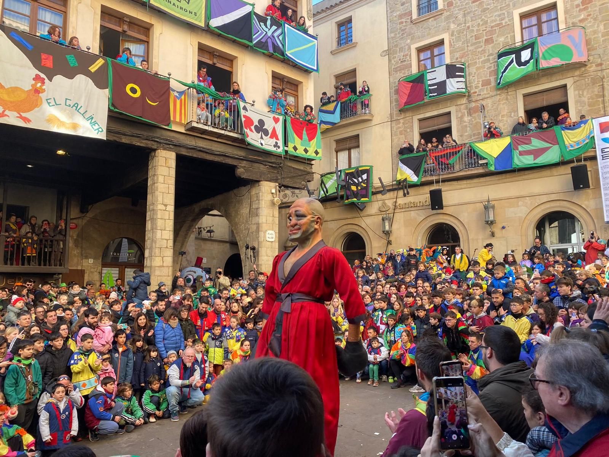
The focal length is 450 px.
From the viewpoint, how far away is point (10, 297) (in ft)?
31.6

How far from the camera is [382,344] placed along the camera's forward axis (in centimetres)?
830

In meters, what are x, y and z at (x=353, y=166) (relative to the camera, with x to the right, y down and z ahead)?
(2.21, -2.78, 20.20)

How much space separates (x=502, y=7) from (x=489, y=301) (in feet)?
44.8

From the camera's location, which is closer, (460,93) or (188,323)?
(188,323)

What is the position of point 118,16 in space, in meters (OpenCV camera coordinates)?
(-4.96, -5.65, 11.89)

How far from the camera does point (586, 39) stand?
49.5ft

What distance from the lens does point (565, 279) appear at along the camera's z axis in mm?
7320

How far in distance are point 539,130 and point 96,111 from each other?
44.1 ft

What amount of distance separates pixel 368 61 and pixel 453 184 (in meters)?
7.35

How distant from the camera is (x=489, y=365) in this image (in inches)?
127

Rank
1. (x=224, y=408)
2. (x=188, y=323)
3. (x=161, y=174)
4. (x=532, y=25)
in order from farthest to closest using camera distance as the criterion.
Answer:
1. (x=532, y=25)
2. (x=161, y=174)
3. (x=188, y=323)
4. (x=224, y=408)

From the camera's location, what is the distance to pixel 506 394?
2816 mm

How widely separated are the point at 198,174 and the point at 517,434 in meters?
13.3

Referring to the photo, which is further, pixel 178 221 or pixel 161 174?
pixel 178 221

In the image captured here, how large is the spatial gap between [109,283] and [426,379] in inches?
631

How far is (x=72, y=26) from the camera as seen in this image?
10.8 metres

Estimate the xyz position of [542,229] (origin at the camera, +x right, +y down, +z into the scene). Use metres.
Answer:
(8.36, 0.05, 15.70)

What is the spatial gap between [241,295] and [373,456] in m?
6.36

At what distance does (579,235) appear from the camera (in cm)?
1495

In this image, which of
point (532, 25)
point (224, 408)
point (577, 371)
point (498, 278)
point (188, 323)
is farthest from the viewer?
point (532, 25)

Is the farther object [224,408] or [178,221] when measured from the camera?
[178,221]

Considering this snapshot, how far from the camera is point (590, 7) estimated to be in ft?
49.5
